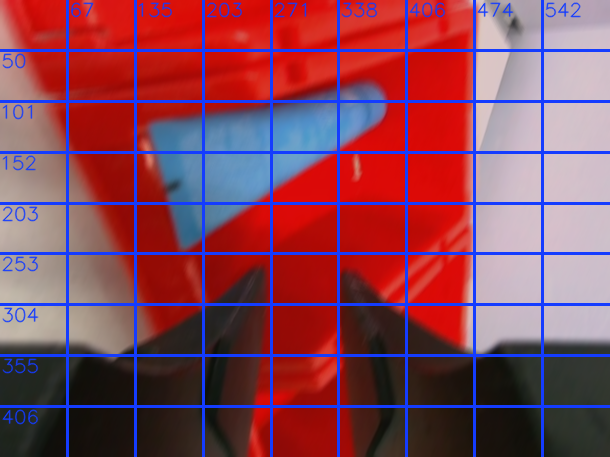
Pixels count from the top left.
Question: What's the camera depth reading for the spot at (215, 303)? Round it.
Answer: 11 cm or so.

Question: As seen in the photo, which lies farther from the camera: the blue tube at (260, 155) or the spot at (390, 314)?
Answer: The blue tube at (260, 155) is further.

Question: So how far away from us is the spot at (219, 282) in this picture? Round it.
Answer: About 21 cm from the camera.

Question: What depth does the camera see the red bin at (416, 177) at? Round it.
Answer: Depth: 24 cm.

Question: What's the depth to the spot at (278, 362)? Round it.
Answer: It's about 16 cm away.

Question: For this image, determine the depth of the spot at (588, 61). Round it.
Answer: Roughly 39 cm from the viewpoint.

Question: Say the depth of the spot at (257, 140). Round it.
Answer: 16 cm.

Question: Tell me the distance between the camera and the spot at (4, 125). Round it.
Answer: It's roughly 14 cm from the lens.

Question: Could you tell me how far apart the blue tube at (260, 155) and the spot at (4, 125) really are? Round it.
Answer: Estimated: 9 cm.

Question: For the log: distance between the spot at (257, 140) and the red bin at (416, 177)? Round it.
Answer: Estimated: 12 cm.

